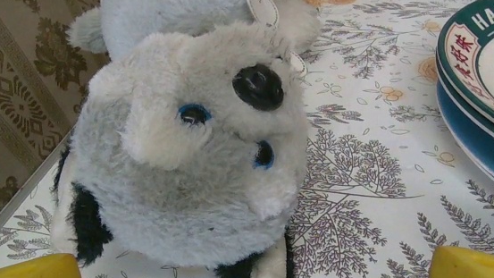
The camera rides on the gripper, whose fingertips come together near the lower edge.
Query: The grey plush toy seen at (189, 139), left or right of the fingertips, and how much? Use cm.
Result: 2.3 centimetres left
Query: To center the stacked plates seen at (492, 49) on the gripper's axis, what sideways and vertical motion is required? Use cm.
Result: 16.4 centimetres right and 2.5 centimetres up
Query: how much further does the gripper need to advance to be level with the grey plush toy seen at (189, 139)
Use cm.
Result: 5.0 centimetres
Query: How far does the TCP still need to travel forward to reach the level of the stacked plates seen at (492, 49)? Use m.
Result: 0.166 metres
